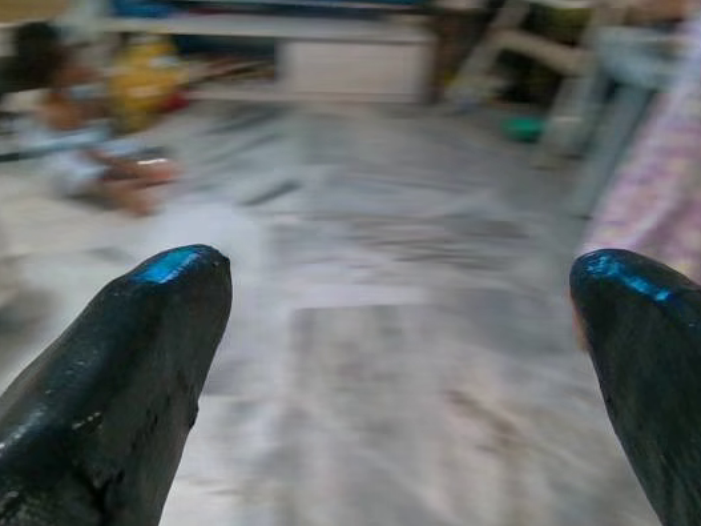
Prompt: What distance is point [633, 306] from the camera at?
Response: 8.1 centimeters

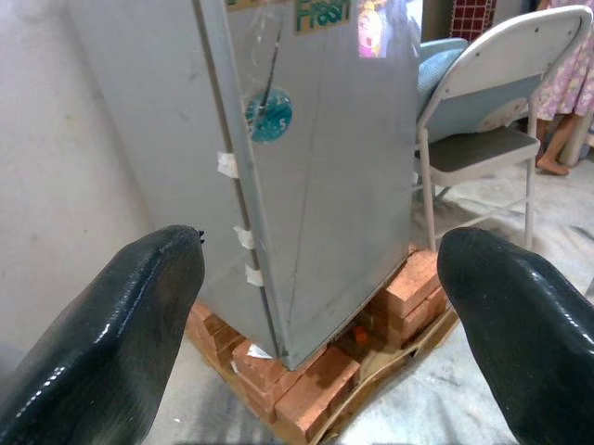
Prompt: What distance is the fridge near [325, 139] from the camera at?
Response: 57.7 centimeters

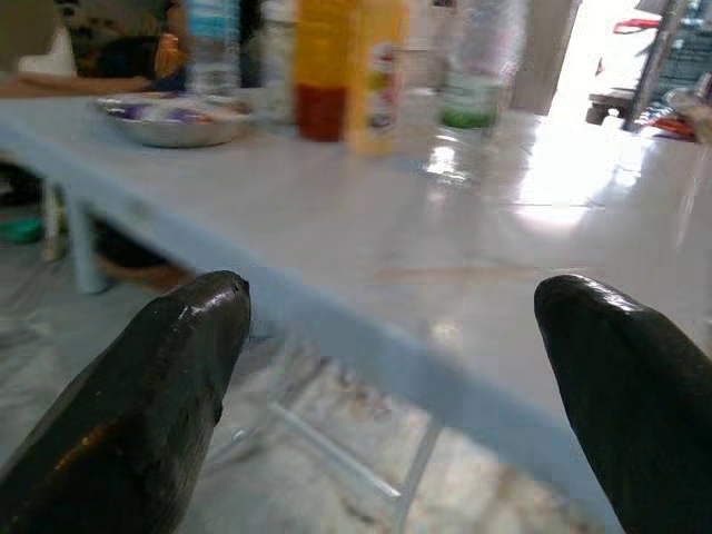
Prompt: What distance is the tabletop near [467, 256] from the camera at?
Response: 32.0 centimeters

